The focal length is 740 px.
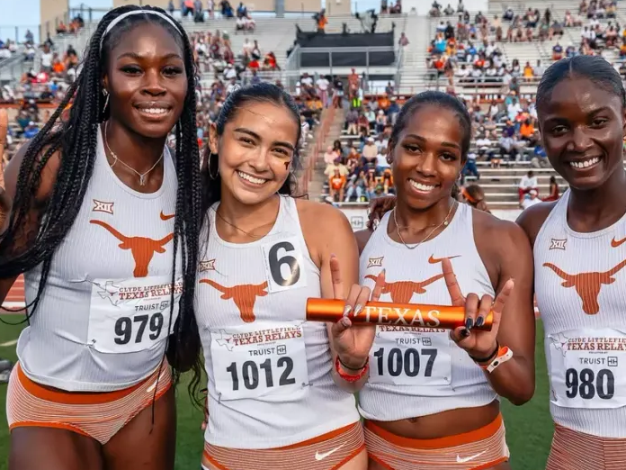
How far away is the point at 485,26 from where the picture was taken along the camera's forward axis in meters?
35.3

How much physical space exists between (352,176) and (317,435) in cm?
1802

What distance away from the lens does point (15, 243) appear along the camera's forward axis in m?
2.55

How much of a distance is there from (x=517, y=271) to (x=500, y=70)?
28.4m

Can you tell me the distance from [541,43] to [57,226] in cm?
3397

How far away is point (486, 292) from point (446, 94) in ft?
2.50

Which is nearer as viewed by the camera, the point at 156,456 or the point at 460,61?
the point at 156,456

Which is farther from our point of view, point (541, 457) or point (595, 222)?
point (541, 457)

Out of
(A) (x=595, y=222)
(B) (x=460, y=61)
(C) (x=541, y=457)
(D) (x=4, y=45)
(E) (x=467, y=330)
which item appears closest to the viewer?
(E) (x=467, y=330)

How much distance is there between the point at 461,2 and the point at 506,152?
22.3 meters

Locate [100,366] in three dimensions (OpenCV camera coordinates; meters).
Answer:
(-0.72, 0.45, 2.57)

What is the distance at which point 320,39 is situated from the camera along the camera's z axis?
34185mm

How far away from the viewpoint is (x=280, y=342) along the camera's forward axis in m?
2.44

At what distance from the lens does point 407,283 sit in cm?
261

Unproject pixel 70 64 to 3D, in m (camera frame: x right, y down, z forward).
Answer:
(-10.34, -7.28, 32.77)

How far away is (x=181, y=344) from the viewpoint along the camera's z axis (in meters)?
2.77

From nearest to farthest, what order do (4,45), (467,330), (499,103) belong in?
(467,330) < (499,103) < (4,45)

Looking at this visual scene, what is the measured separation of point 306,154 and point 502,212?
21.5ft

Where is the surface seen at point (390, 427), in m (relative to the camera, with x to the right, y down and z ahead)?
(0.27, 0.66, 2.54)

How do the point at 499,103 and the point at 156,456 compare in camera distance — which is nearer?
the point at 156,456

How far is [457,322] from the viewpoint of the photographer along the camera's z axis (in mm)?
2067

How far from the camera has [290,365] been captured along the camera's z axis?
7.99ft

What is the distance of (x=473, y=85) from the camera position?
27.5 metres
